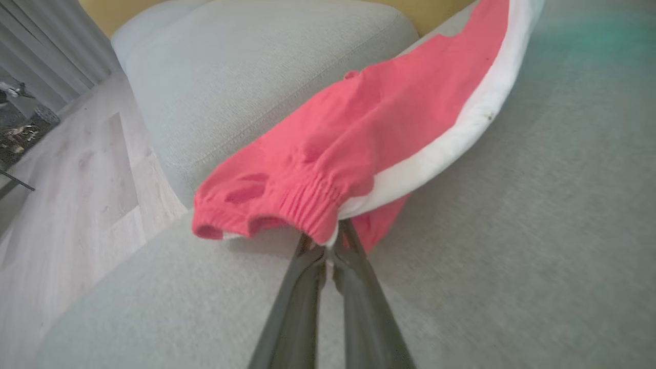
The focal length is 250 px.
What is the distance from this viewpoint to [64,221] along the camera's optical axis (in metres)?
1.06

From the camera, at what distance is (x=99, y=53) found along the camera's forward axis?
2.41m

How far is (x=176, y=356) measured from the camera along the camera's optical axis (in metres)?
0.16

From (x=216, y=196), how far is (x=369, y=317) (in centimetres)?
14.9

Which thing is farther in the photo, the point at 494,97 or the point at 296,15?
the point at 296,15

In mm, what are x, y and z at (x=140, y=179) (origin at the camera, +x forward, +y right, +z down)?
(1058, -807, -70)

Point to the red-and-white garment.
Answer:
[369,133]

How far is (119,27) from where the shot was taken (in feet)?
6.10

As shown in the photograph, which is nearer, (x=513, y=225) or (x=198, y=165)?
(x=513, y=225)

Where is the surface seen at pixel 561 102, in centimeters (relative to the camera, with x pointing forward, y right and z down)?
(17.7, 17.1, -6.9)

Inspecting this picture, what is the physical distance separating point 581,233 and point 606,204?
0.081ft

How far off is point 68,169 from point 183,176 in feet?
5.37

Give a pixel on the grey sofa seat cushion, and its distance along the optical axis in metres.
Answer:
(538, 230), 0.135 metres

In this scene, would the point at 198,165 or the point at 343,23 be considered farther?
the point at 343,23

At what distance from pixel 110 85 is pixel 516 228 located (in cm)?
316.4

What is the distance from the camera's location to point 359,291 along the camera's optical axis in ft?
0.22

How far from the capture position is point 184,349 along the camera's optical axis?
0.17m

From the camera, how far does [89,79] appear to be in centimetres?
246.6

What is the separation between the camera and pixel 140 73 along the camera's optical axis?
726mm
